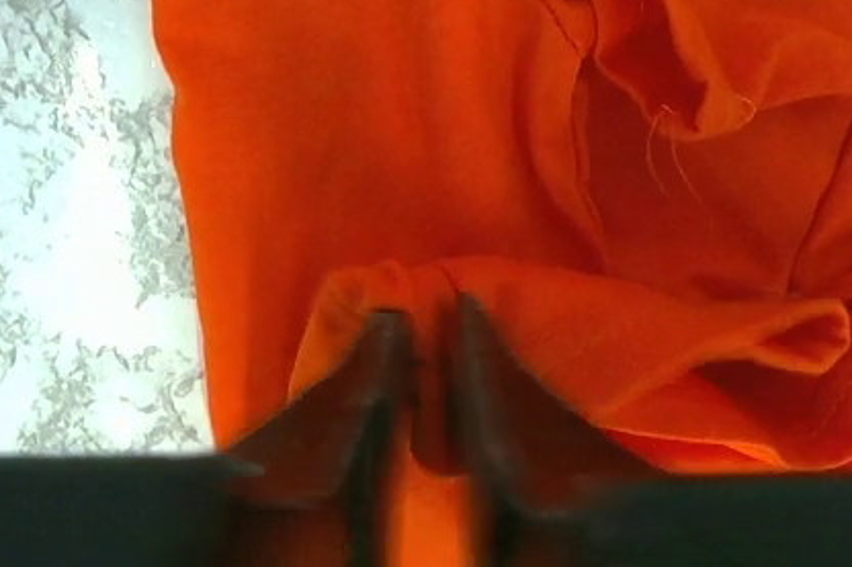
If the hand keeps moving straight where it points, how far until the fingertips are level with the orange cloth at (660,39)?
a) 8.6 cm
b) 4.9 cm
b
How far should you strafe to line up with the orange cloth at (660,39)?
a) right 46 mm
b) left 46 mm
a
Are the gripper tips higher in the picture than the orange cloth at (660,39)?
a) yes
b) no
b
